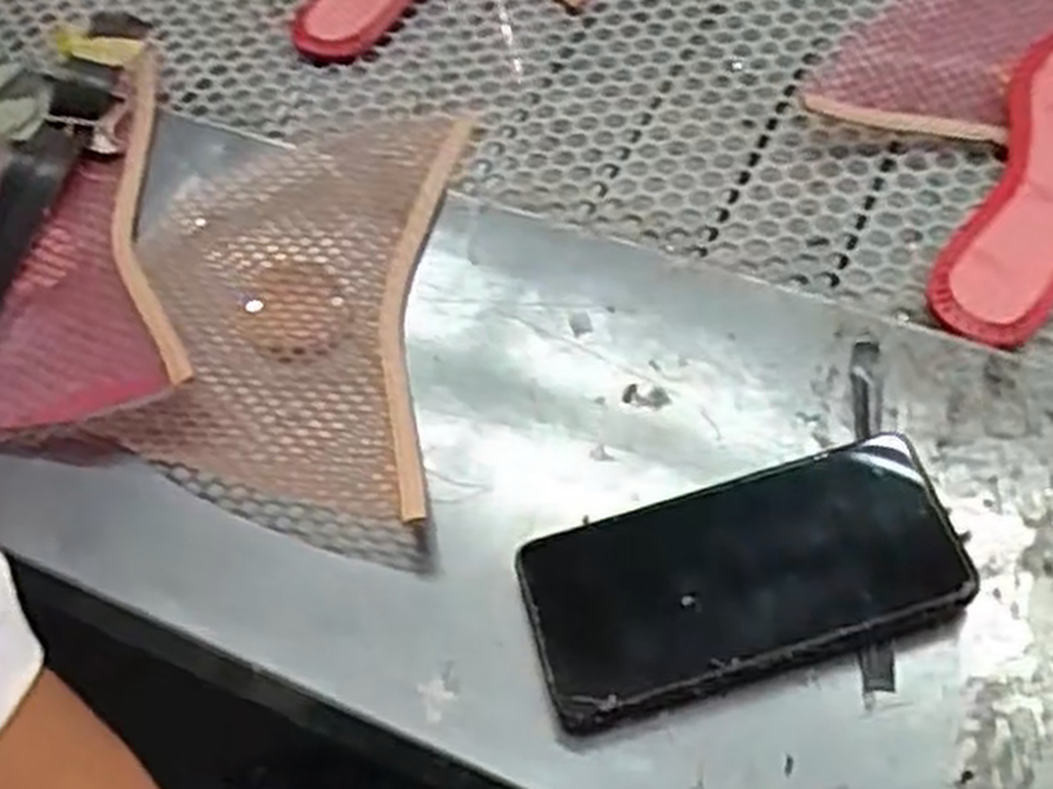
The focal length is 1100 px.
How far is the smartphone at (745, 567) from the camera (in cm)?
42.4
